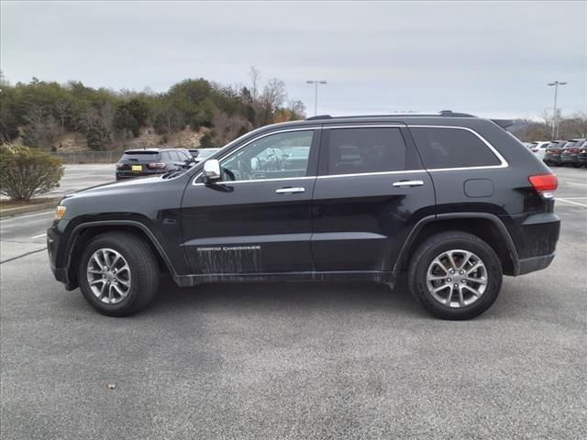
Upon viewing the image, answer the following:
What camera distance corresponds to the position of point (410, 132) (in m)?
4.37

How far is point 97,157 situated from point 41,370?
5656 centimetres

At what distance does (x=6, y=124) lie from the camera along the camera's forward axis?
2643 inches

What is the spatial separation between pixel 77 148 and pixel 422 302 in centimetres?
6712

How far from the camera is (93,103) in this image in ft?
233

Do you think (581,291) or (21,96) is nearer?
(581,291)

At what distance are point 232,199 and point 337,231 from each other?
98cm

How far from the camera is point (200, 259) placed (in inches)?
173

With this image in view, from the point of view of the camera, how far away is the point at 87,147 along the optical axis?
207 ft

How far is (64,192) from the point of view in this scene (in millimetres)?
16812

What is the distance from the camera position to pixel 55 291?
5500 millimetres

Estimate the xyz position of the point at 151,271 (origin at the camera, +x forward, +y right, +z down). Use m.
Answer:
(4.47, -1.32, 0.48)

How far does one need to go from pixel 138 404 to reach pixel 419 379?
187 centimetres

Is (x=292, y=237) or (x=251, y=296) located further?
(x=251, y=296)

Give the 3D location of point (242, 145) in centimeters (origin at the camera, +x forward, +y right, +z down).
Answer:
(446, -47, -69)

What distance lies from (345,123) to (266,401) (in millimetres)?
2549

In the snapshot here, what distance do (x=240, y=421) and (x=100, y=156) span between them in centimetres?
5792

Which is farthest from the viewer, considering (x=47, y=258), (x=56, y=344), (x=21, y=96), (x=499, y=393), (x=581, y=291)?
(x=21, y=96)

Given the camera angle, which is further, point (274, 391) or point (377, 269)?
point (377, 269)

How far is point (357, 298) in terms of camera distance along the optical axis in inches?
195

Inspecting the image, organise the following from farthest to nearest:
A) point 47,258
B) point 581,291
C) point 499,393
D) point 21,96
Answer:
point 21,96 > point 47,258 > point 581,291 > point 499,393

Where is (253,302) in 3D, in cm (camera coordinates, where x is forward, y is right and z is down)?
(491, -41, 85)

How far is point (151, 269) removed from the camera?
447cm
